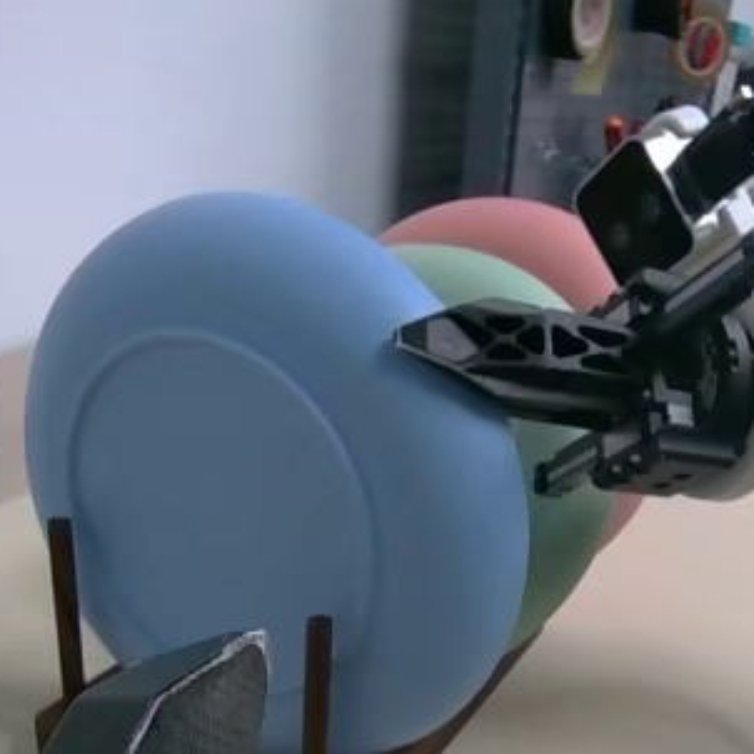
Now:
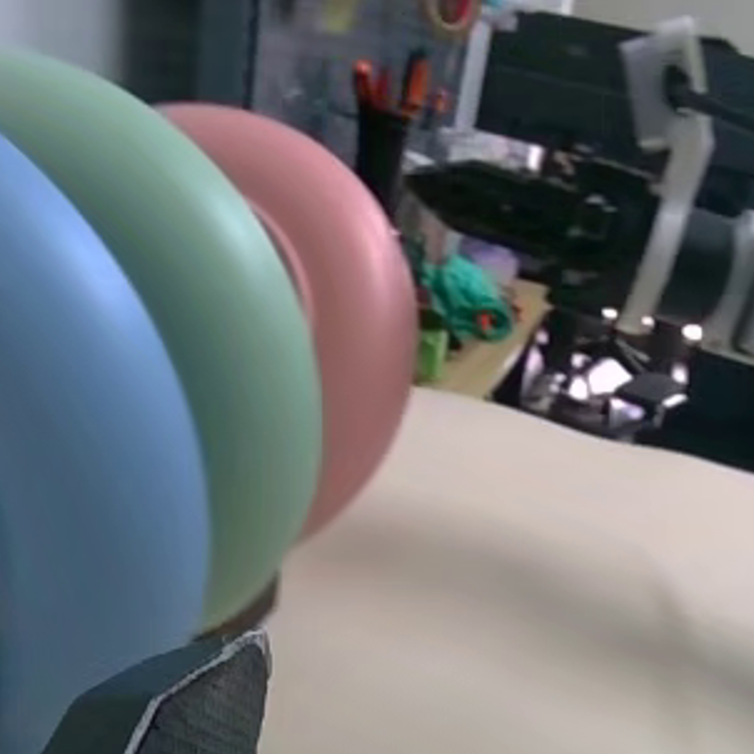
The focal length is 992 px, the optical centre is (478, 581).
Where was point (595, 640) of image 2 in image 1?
out of view
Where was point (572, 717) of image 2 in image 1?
out of view
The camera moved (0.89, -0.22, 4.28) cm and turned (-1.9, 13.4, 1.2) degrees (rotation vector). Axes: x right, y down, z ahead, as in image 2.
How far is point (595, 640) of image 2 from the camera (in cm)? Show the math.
Same point in image 1: out of view, so can't triangulate
Depth by eye ~ 45.6 cm
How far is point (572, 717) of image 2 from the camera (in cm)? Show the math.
Same point in image 1: out of view, so can't triangulate
Depth by eye ~ 39.8 cm
